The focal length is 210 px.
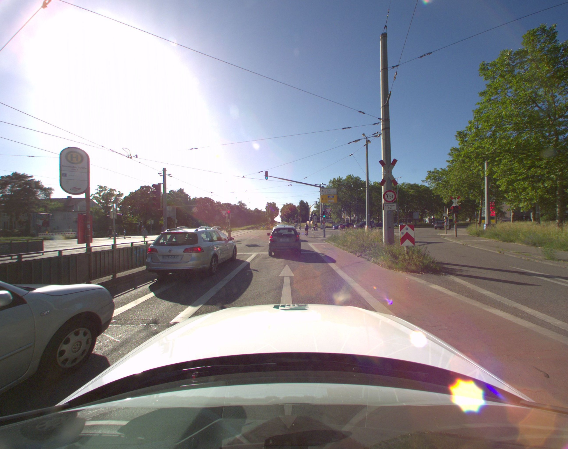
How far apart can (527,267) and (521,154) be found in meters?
14.3

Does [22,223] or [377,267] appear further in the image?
[22,223]

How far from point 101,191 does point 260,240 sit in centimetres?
5869

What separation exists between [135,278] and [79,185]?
2.90m

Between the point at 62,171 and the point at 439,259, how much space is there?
42.8 feet

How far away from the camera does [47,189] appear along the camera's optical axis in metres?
55.7

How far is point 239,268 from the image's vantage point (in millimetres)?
7747

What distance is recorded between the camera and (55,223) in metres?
59.3

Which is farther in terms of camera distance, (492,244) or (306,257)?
(492,244)

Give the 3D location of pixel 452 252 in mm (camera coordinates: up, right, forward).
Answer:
(-1528, 8590, 11108)

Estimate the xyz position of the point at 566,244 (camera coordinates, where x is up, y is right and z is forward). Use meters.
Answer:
(-1.01, 13.37, 10.20)

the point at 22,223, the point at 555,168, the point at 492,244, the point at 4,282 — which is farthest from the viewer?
the point at 22,223

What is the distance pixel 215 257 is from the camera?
7.01m

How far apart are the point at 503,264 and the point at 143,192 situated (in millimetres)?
75123

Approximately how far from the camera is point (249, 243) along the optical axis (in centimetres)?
1846

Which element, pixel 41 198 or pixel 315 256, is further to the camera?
pixel 41 198

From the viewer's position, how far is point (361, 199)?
70062 millimetres

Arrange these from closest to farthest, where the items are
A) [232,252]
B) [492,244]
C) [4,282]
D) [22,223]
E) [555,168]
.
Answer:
[4,282] < [232,252] < [492,244] < [555,168] < [22,223]

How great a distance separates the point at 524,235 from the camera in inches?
522

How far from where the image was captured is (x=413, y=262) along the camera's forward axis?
7.16 meters

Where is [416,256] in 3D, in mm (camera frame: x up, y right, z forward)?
(-1171, 4631, 7632)

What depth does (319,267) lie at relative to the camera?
7807mm

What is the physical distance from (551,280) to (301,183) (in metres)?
19.9
